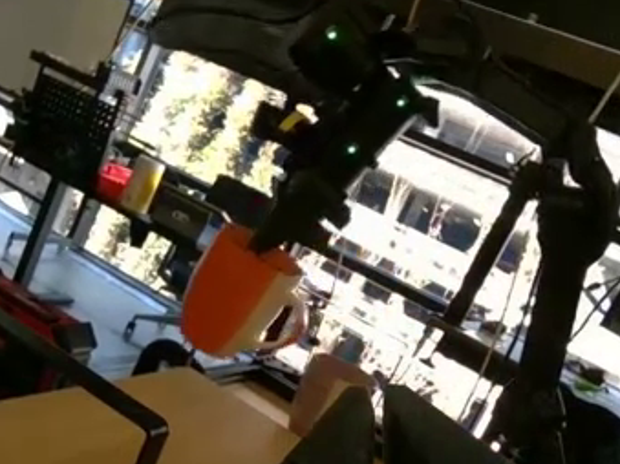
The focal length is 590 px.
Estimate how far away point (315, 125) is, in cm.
53.7
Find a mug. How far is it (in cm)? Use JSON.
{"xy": [242, 289], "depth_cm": 54.4}
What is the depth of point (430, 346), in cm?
134.5
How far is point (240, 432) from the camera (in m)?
0.55
